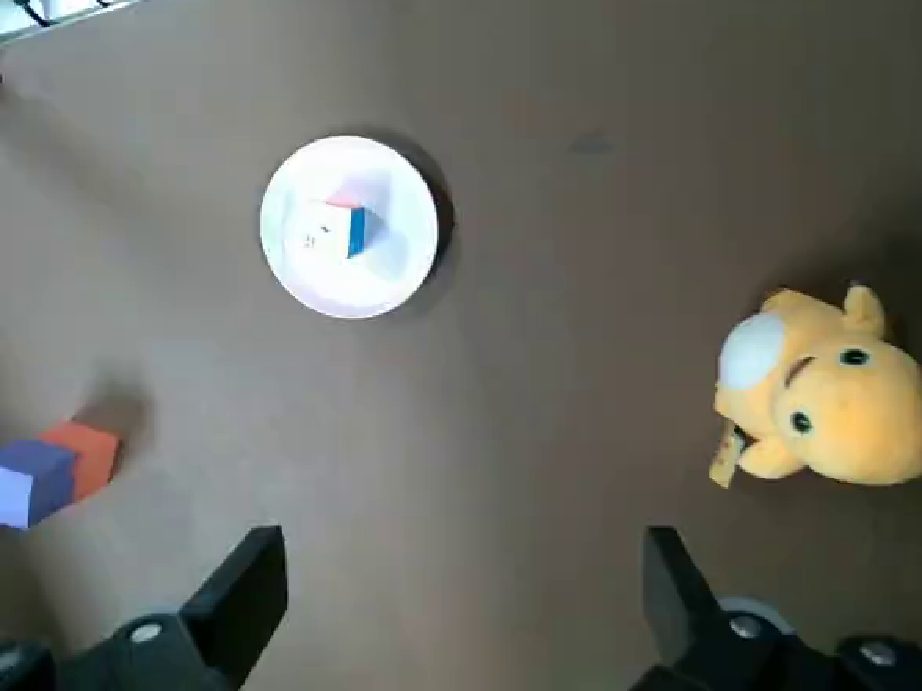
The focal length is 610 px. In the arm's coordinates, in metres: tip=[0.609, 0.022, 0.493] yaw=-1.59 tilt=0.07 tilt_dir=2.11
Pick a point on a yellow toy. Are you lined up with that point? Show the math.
Yellow toy: pixel (831, 392)
Spot straight below the gripper: (524, 299)
Gap right in the image ~ 0.225 m
Gap up in the image ~ -0.042 m
Image right, in the arm's axes = (cos(yaw), sin(yaw)) = (cos(-1.59), sin(-1.59)) = (-0.019, -1.000)
Image up, in the arm's axes = (-sin(yaw), cos(yaw)) = (1.000, -0.019)
Move = gap right * image right + gap up * image up = 0.225 * (-0.019, -1.000) + (-0.042) * (1.000, -0.019) = (-0.046, -0.224) m
Goal = tip + move = (0.609, 0.022) + (-0.046, -0.224) = (0.563, -0.202) m
Length of the move = sqrt((-0.046)**2 + (-0.224)**2) = 0.229 m
Lined up (within 0.02 m)? 0.229 >= 0.02, so no
